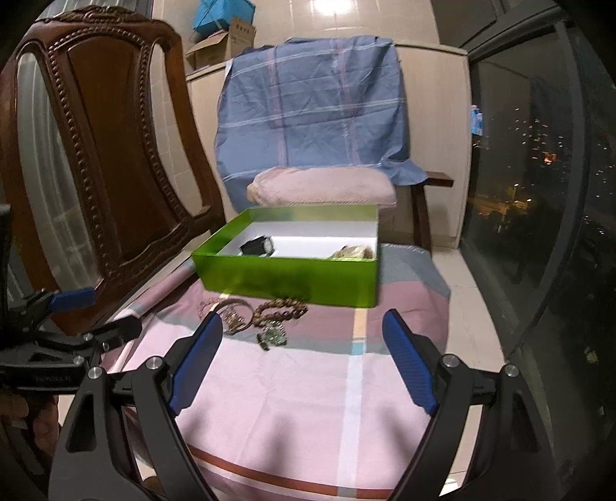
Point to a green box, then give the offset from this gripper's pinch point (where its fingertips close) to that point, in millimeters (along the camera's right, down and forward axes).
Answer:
(285,277), offset (-26, -2, 177)

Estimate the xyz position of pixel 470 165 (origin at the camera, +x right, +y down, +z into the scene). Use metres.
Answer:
(0.850, -0.438, 0.931)

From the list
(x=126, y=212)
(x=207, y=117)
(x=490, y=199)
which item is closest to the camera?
(x=126, y=212)

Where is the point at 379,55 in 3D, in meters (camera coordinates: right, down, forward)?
(0.345, -0.899, 0.772)

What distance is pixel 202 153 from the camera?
0.436 m

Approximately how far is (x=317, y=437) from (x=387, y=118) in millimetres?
1135

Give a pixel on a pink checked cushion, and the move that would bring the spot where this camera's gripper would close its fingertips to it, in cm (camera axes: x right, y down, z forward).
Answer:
[308, 385], offset (0.3, 9.8, 8.0)

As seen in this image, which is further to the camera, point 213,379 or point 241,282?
point 241,282

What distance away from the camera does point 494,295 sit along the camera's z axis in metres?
0.739

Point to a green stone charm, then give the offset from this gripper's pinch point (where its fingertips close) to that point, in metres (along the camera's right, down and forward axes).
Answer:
(274,334), offset (-0.037, 0.063, 0.141)

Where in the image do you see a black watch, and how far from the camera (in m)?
(258, 245), 0.444 m

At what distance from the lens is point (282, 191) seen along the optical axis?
566 mm

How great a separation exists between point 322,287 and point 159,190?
1.041 ft

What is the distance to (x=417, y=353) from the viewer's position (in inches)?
3.10

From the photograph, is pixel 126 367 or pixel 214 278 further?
pixel 214 278

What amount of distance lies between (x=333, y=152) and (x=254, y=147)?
1.270ft

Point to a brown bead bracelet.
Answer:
(279,310)

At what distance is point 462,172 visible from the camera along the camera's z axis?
3.166 ft

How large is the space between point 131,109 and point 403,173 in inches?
36.21

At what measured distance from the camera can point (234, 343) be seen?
0.270 meters

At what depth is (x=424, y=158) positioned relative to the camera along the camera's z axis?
3.273ft

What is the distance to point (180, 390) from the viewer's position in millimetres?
64
